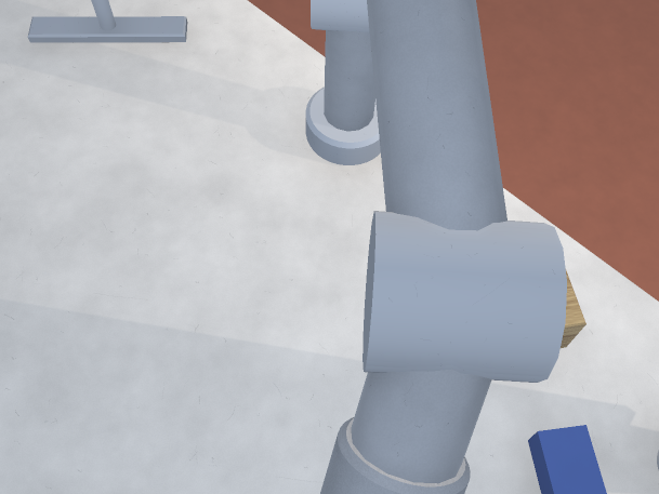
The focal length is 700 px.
Looking through the camera, point (344, 124) is about 65 cm away.
In terms of distance to the camera, between the block at (569, 479) and point (433, 392) the larger belongs to the block at (569, 479).
Straight-line distance, point (557, 167) to the block at (569, 479): 123 cm.
Measured from the camera, the farther of point (335, 41) and point (557, 167) is point (557, 167).
Going straight from point (433, 392) to point (433, 51) covers 13 cm.
In the real scene, point (335, 41) and point (344, 124) are separated by 10 cm, point to point.
